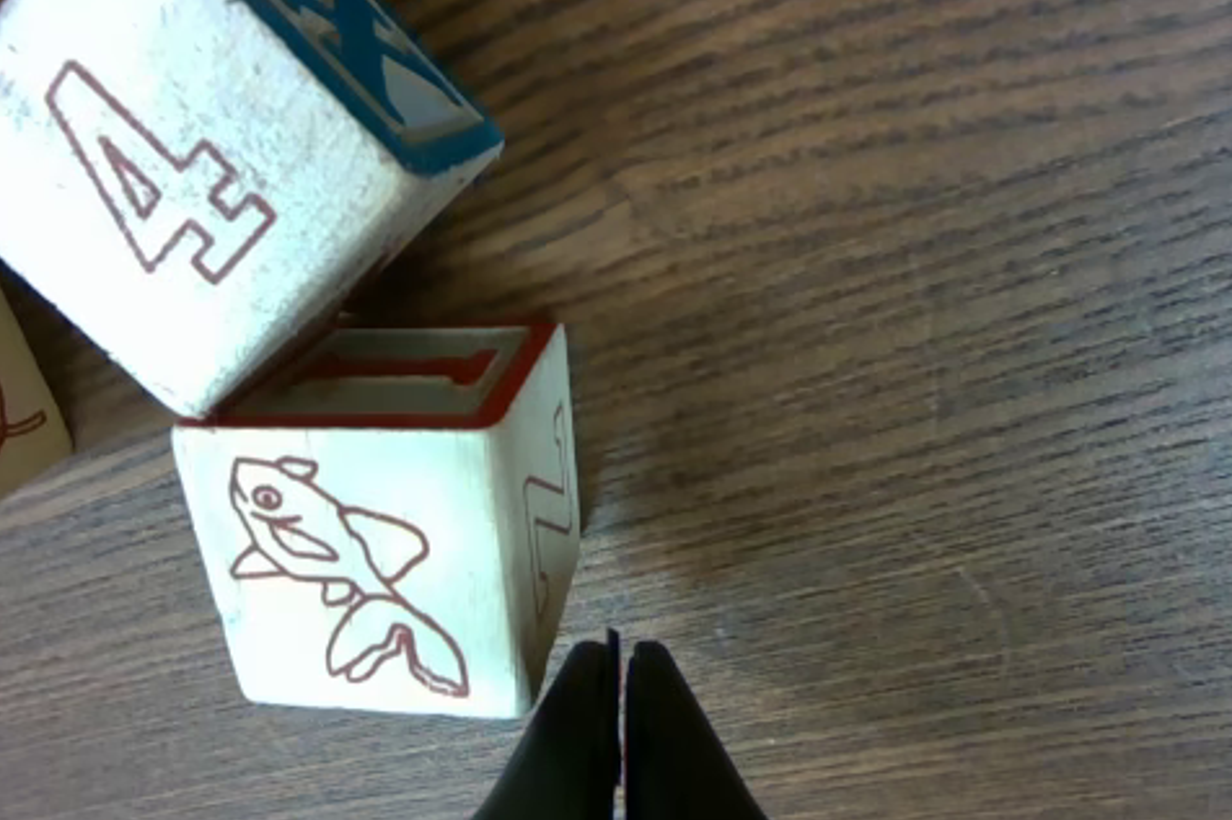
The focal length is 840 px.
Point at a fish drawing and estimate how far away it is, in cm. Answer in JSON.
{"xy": [332, 544], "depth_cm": 7.3}
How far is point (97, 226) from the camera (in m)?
0.064
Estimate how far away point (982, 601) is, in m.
0.102
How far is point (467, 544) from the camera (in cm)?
7.1
